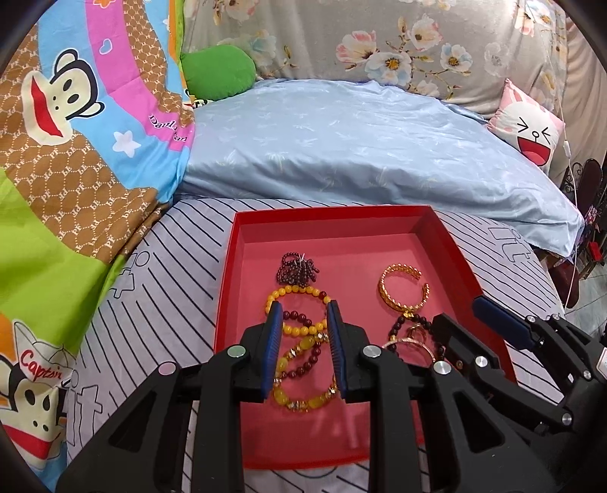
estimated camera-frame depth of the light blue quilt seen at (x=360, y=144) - 41.3 cm
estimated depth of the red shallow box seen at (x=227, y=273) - 19.9 cm
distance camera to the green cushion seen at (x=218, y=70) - 67.7 cm
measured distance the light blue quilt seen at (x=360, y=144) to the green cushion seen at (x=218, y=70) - 71.5 cm
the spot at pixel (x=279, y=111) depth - 56.2 cm
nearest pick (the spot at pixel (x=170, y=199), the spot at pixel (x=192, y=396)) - the spot at pixel (x=192, y=396)
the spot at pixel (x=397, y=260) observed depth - 26.4 cm
